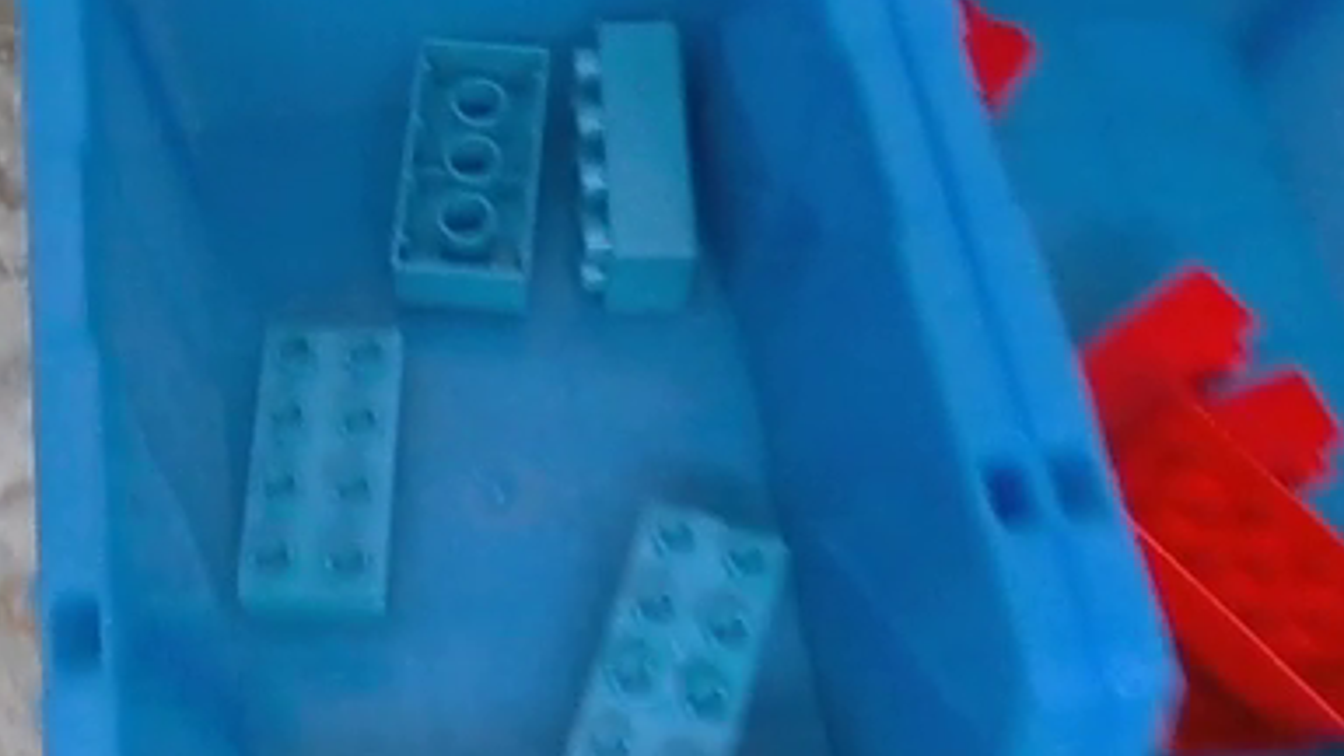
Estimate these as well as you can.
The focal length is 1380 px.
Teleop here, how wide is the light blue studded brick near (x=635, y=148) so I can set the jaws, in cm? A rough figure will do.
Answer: around 3 centimeters
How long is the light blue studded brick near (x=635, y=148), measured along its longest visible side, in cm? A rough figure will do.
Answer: around 7 centimeters
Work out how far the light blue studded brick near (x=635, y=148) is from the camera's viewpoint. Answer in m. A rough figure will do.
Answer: around 0.32 meters
